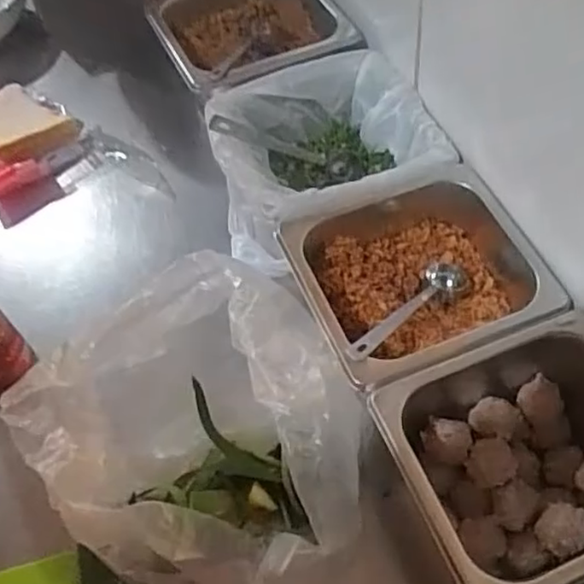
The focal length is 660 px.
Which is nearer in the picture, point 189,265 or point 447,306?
point 189,265

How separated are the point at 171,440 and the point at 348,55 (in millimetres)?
383

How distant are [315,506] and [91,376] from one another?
18.8 centimetres

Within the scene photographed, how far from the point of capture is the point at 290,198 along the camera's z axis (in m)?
0.53

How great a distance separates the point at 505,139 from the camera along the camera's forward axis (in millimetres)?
533

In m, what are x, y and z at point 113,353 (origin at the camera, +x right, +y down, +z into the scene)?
(-0.123, 0.044, 0.473)

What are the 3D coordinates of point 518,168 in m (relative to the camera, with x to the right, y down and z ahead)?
(0.185, -0.100, 0.535)

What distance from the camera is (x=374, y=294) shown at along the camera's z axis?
521mm

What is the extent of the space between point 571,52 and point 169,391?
0.37m

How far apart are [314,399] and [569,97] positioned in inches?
10.93

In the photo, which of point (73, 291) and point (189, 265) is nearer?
point (189, 265)

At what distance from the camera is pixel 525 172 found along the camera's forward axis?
532mm

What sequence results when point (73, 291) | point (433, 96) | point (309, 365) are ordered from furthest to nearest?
point (73, 291) → point (433, 96) → point (309, 365)

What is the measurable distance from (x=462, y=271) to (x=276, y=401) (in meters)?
0.23

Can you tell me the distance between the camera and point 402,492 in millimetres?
515

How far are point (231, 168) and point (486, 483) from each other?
31.1 centimetres

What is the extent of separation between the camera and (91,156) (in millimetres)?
729

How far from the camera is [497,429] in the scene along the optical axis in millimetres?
454

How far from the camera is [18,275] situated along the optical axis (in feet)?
2.29

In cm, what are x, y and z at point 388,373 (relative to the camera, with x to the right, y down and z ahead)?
(6.5, 5.6, 44.1)

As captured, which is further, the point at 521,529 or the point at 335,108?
the point at 335,108

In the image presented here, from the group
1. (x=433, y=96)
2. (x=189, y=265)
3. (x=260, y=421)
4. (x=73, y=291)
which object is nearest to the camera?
(x=189, y=265)

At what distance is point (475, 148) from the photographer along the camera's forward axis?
563 mm
